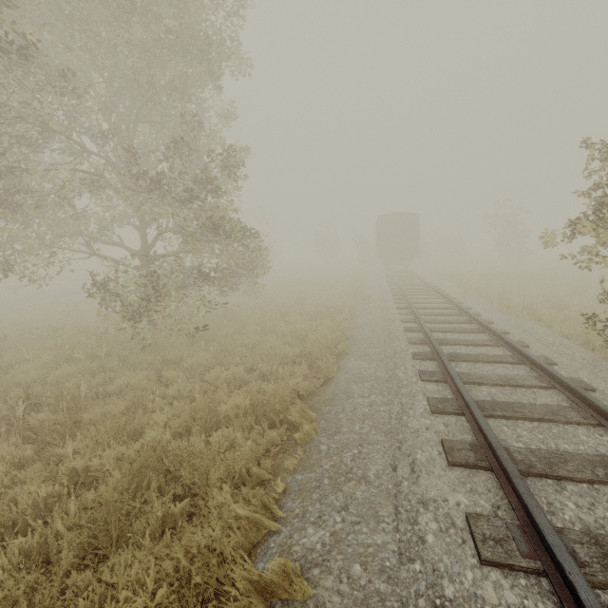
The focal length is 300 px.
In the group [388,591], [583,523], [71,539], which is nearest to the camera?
[388,591]

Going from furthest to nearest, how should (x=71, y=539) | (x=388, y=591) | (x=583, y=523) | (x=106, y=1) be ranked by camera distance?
(x=106, y=1) → (x=71, y=539) → (x=583, y=523) → (x=388, y=591)

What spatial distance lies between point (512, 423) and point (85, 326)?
1211 cm

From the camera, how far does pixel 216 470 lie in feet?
11.3

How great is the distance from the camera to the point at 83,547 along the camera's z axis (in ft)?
10.2

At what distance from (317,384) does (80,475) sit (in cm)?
400

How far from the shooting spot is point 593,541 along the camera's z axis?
230cm

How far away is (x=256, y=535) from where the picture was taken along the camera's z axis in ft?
9.61

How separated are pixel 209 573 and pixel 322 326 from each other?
7.44 metres

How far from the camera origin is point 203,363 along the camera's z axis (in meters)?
7.09

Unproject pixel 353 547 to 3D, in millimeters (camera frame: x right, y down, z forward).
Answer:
(416, 2031, 2533)

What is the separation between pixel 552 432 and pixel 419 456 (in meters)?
1.75

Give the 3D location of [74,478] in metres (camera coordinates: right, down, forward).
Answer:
(-3.14, 2.39, 4.16)

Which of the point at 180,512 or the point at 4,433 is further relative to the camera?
the point at 4,433

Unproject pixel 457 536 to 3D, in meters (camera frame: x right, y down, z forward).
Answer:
(1.23, 1.86, 2.43)

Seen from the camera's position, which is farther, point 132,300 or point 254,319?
point 254,319

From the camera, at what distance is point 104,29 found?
746 cm

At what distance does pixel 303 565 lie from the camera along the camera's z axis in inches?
95.3

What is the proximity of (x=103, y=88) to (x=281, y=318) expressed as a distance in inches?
446

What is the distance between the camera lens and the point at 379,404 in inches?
190

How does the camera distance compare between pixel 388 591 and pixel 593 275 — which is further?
pixel 593 275

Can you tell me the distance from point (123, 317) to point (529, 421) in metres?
8.62
